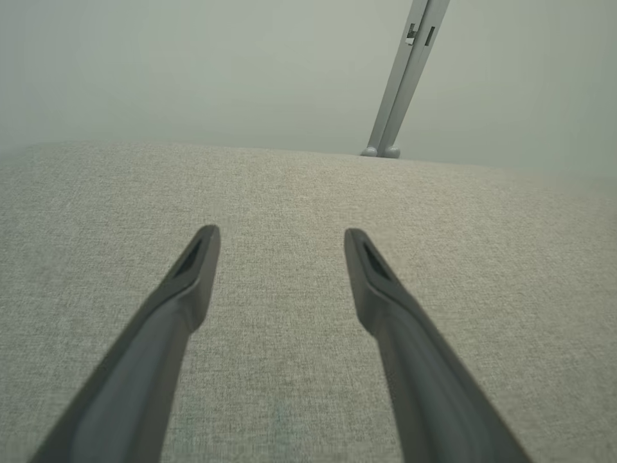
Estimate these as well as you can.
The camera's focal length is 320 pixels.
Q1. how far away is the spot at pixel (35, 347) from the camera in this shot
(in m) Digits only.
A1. 0.159

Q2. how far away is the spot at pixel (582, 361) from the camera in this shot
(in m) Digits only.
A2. 0.232

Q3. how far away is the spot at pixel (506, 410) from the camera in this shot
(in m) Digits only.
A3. 0.196

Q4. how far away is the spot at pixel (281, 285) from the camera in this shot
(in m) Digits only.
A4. 0.225

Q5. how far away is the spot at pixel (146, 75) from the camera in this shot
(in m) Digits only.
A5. 0.489

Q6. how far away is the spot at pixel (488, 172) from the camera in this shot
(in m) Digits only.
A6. 0.446

